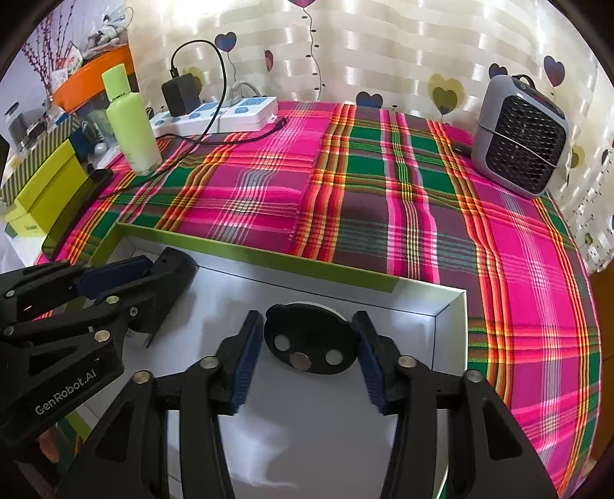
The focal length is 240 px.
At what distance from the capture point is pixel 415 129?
0.27 meters

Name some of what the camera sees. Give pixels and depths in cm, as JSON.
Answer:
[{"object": "shallow green-rimmed white box", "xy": [246, 255], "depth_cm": 12.6}, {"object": "round black magnet-studded disc", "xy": [311, 346], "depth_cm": 10.2}]

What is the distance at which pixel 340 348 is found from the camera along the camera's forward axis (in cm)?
9.9

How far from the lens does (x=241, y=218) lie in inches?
7.04

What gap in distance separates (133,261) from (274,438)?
0.14 meters

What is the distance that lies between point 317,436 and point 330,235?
12.8 cm

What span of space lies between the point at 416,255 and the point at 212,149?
0.816 feet

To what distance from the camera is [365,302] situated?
0.426 feet

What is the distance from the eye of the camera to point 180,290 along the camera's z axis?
139 mm

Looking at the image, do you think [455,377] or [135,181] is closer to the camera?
[455,377]

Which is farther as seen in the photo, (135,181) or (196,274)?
(135,181)

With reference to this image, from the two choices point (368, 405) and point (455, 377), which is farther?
point (368, 405)

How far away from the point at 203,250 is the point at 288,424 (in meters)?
0.11

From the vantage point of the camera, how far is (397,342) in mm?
119

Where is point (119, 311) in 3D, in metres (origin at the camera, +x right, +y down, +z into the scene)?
(-0.083, 0.024, 0.079)

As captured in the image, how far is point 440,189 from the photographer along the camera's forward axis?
19.3 centimetres

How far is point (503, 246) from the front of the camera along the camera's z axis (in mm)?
153

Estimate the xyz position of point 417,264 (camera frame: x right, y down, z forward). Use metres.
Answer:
(0.076, 0.005, 0.149)
